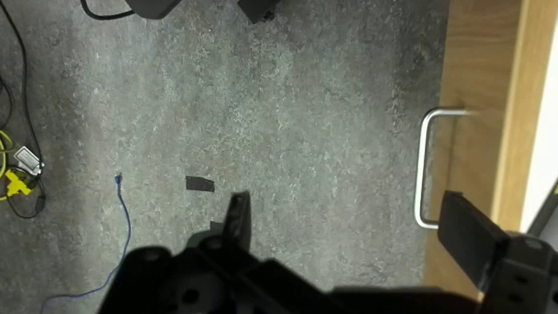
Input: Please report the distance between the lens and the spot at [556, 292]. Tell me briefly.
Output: Estimated at 0.113 metres.
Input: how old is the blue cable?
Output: can't tell from a photo
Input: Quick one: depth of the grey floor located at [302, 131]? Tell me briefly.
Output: Around 1.082 metres.
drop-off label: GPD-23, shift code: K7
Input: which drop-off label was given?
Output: GPD-23
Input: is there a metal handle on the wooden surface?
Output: Yes, there's a silver metal handle on it.
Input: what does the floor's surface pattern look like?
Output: It has a mottled, speckled grey pattern.
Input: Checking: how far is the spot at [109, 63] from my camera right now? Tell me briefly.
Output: About 1.135 metres.
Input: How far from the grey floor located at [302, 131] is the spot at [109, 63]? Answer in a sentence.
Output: The distance is about 0.644 metres.
